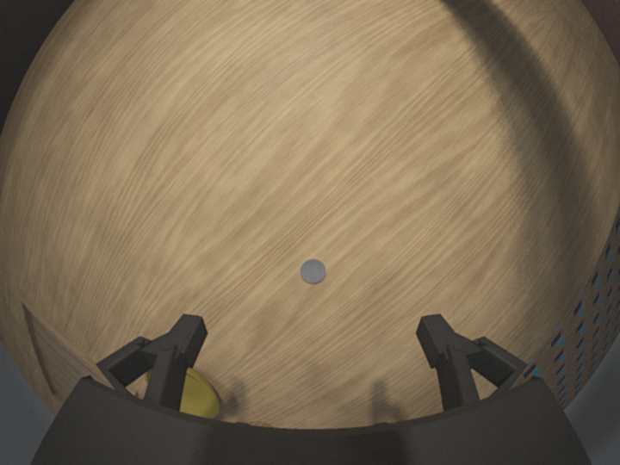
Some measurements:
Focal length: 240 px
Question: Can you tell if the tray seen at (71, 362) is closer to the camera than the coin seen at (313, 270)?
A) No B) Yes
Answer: A)

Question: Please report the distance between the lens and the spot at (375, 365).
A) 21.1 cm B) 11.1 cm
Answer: A)

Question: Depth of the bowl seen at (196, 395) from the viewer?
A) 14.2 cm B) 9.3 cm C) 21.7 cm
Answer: C)

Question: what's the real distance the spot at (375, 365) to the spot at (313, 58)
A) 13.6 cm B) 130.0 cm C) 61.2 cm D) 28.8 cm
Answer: D)

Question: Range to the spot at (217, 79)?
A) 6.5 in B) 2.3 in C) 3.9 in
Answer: A)

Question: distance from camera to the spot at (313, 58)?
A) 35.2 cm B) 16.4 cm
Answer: B)

